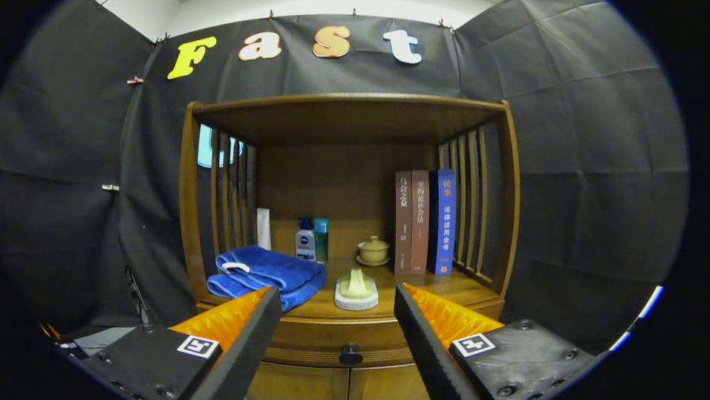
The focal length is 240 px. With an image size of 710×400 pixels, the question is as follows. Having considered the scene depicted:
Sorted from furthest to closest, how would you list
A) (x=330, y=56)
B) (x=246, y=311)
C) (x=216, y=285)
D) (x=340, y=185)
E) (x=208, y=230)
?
(x=330, y=56)
(x=208, y=230)
(x=340, y=185)
(x=216, y=285)
(x=246, y=311)

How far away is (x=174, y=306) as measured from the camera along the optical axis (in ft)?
2.92

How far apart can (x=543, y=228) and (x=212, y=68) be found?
1691 millimetres

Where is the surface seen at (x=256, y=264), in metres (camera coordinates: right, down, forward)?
(-0.180, 0.140, 0.412)

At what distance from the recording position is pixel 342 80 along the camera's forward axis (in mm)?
978

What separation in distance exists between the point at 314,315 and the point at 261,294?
10.37 inches

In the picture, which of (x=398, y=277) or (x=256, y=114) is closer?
(x=256, y=114)

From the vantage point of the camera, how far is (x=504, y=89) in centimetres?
83.9

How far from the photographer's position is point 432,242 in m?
0.52

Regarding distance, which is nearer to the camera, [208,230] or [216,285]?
[216,285]

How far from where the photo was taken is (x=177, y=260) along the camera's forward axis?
90.6 centimetres

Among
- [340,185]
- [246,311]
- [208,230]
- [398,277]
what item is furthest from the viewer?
[208,230]

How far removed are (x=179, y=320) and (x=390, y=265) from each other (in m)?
1.21

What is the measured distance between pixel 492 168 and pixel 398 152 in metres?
0.50

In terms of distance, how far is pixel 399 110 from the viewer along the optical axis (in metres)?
0.37

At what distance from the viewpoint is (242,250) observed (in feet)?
1.43

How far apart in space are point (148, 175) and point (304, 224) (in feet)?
3.02

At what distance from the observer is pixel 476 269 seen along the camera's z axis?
1.462 ft

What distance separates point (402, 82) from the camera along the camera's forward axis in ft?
3.31

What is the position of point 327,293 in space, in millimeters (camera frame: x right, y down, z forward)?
(-49, 205, 431)

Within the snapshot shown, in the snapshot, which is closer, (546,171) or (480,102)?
(480,102)

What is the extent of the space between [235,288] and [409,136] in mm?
528

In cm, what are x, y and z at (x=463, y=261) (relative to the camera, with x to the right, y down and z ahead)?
(25.9, 16.9, 52.4)
